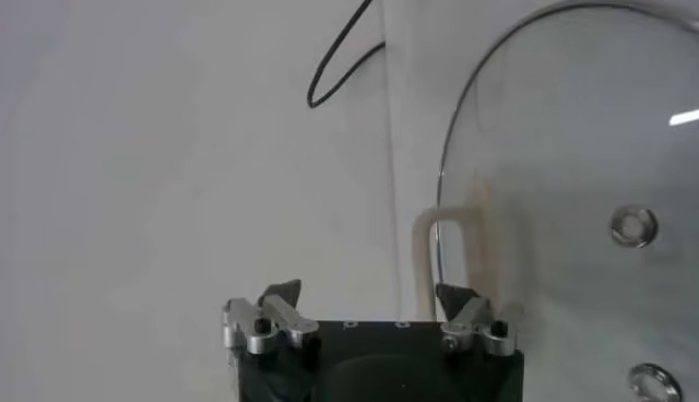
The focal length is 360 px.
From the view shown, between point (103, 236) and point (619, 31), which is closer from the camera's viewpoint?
point (619, 31)

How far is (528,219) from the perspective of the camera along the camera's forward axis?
202 millimetres

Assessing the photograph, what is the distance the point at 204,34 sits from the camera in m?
0.52

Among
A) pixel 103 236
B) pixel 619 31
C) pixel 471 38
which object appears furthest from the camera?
pixel 103 236

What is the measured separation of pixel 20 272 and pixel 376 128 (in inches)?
21.19

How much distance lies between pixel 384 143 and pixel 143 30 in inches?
14.98

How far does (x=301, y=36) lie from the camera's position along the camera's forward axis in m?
0.53

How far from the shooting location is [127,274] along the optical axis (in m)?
0.51

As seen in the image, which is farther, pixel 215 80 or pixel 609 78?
pixel 215 80

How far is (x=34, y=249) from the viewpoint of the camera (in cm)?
49.1

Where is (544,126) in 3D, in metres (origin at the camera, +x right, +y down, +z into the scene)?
(0.100, -0.039, 0.184)

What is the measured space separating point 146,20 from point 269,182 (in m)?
0.29

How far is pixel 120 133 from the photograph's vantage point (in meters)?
0.50

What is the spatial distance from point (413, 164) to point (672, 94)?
0.32 meters

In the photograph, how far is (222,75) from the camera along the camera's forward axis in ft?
1.70

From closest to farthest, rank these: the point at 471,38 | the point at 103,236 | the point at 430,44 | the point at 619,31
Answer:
1. the point at 619,31
2. the point at 471,38
3. the point at 430,44
4. the point at 103,236

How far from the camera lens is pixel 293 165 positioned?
20.95 inches

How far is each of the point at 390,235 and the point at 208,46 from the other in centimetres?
38.4

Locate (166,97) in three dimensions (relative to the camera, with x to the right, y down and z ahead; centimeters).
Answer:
(-26.4, -14.9, 50.9)

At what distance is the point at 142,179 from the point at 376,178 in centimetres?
33.6

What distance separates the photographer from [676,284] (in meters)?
0.12

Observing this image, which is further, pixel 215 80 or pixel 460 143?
pixel 215 80

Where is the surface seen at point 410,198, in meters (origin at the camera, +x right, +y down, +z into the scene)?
(0.075, -0.006, 0.459)
